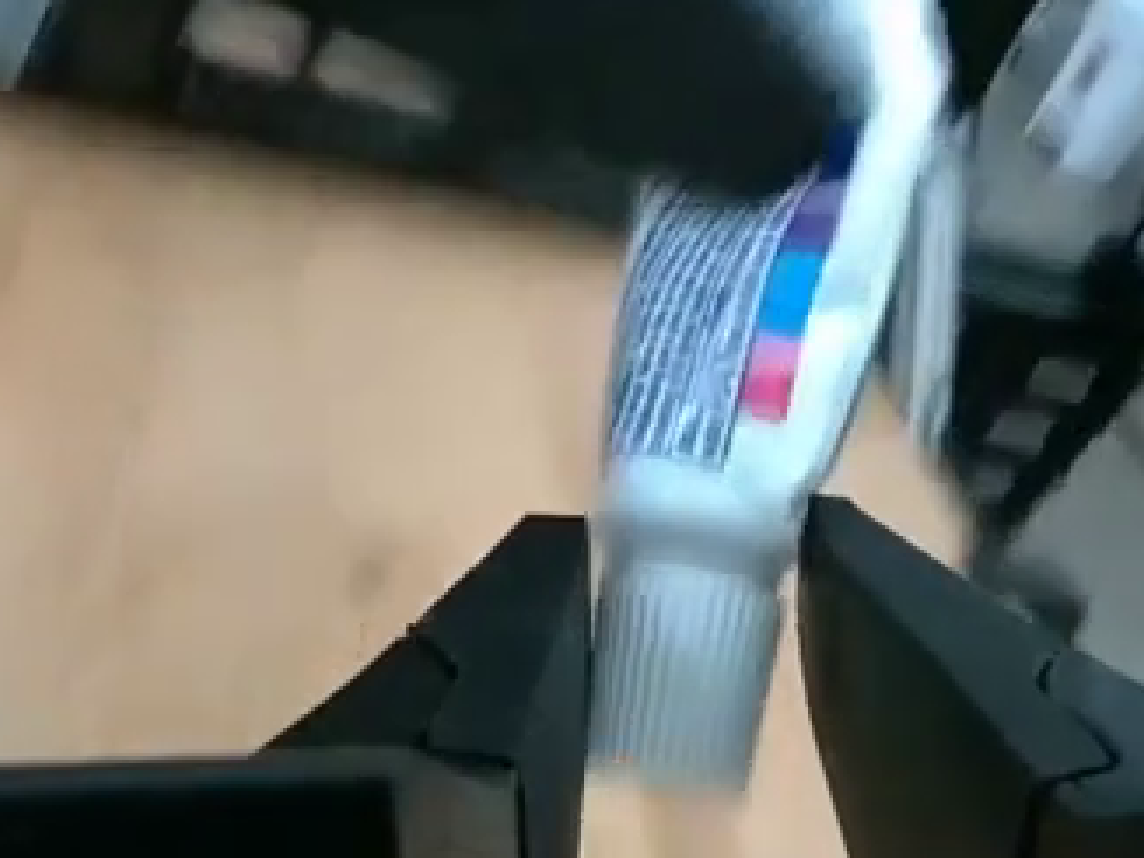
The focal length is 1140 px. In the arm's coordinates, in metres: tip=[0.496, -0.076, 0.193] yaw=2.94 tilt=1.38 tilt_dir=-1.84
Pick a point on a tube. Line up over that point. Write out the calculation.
Tube: at (746, 365)
Spot straight below the gripper: (698, 539)
Gap right in the image ≈ -0.002 m
Gap up in the image ≈ 0.005 m
Image right, in the arm's axes = (cos(yaw), sin(yaw)) = (cos(2.94), sin(2.94)) = (-0.980, 0.200)
Image up, in the arm's axes = (-sin(yaw), cos(yaw)) = (-0.200, -0.980)
Move = gap right × image right + gap up × image up = -0.002 × (-0.980, 0.200) + 0.005 × (-0.200, -0.980) = (0.001, -0.005) m
Target = tip + move = (0.496, -0.076) + (0.001, -0.005) = (0.497, -0.081) m
Length of the move = √(0.001² + (-0.005)²) = 0.005 m
Lined up to begin with (within 0.02 m)? 0.005 < 0.02, so yes
